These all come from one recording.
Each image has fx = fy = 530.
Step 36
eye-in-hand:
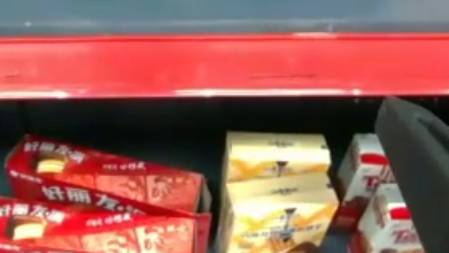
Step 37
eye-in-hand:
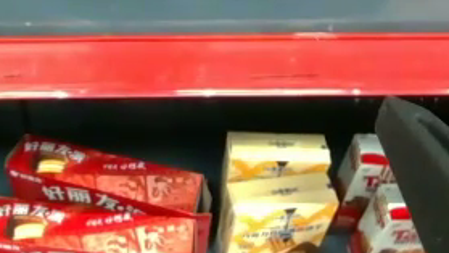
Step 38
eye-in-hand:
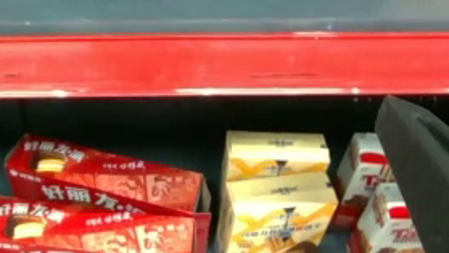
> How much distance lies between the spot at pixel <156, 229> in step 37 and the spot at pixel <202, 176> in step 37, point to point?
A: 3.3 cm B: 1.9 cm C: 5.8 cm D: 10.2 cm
D: 10.2 cm
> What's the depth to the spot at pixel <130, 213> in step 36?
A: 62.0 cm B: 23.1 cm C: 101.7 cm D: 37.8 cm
A: 62.0 cm
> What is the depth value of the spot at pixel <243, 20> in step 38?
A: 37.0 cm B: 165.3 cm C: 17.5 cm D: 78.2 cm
A: 37.0 cm
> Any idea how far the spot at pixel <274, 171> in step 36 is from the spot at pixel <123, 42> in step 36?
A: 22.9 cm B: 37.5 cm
B: 37.5 cm
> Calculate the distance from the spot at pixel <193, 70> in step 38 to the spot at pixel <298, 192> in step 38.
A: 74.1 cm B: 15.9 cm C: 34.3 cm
C: 34.3 cm
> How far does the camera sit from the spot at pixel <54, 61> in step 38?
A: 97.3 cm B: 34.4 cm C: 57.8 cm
B: 34.4 cm
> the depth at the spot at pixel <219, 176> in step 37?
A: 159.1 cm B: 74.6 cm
B: 74.6 cm
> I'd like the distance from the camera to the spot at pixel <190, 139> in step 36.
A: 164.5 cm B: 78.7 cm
B: 78.7 cm
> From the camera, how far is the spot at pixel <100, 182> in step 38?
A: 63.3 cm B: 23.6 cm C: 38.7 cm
A: 63.3 cm
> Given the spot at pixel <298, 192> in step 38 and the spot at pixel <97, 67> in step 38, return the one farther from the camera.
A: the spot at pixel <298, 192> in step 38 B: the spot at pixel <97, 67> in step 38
A: the spot at pixel <298, 192> in step 38
